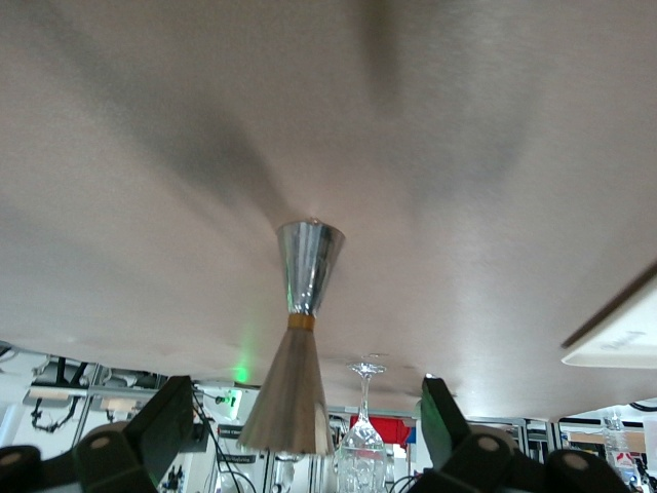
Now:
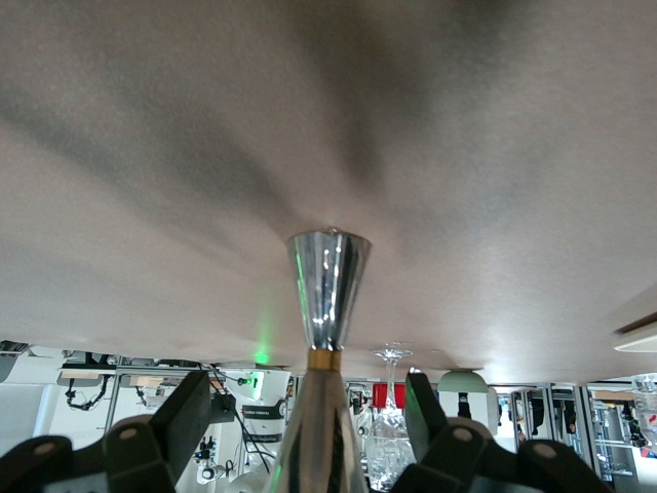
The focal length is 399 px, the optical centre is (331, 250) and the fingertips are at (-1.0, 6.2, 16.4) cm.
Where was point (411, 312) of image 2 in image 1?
[381, 315]
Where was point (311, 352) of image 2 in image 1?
[291, 316]
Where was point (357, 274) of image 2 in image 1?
[332, 259]
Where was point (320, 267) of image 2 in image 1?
[303, 250]
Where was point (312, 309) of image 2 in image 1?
[294, 285]
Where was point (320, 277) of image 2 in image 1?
[302, 258]
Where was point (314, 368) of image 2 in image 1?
[292, 327]
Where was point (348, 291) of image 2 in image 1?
[324, 270]
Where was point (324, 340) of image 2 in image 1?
[302, 308]
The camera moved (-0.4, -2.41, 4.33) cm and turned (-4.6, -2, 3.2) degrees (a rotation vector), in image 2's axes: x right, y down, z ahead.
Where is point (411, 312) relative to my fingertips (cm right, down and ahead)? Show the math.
In image 1: (381, 315)
Lens distortion: small
Without the rotation = (381, 315) rotated by (4.6, 2, -3.2) degrees = (397, 279)
Shift in y = 279 - 312 = -33 px
Pixels from centre = 279 - 250 = 29 px
Depth = (focal length * move down - pixels from centre * move ahead) / shift = (399 * (-2.41) - 29 * 4.33) / (-33) = (-961.59 - 125.57) / (-33) = -1087.16 / (-33) = 32.9 cm
Right of the camera = (x - centre x) * depth / focal length = (411 - 331) * 32.9 / 399 = 6.6 cm
Down from the camera = (y - centre y) * depth / focal length = (312 - 250) * 32.9 / 399 = 5.1 cm
From the fingertips = (right, down, depth) - fingertips = (6.6, 5.1, 32.9) - (-1.0, 6.2, 16.4) = (7.6, -1.1, 16.5) cm
Between the fingers? no
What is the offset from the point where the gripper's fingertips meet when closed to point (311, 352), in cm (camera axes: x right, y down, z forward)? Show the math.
In image 1: (291, 316)
Lens distortion: small
Without the rotation = (291, 316) rotated by (4.6, 2, -3.2) degrees = (308, 285)
Shift in y = 285 - 352 = -67 px
Pixels from centre = 285 - 250 = 35 px
Depth = (focal length * move down - pixels from centre * move ahead) / shift = (399 * (-2.41) - 35 * 4.33) / (-67) = (-961.59 - 151.55) / (-67) = -1113.14 / (-67) = 16.6 cm
Right of the camera = (x - centre x) * depth / focal length = (311 - 331) * 16.6 / 399 = -0.8 cm
Down from the camera = (y - centre y) * depth / focal length = (352 - 250) * 16.6 / 399 = 4.2 cm
From the fingertips = (right, down, depth) - fingertips = (-0.8, 4.2, 16.6) - (-1.0, 6.2, 16.4) = (0.2, -2.0, 0.2) cm
Between the fingers? no
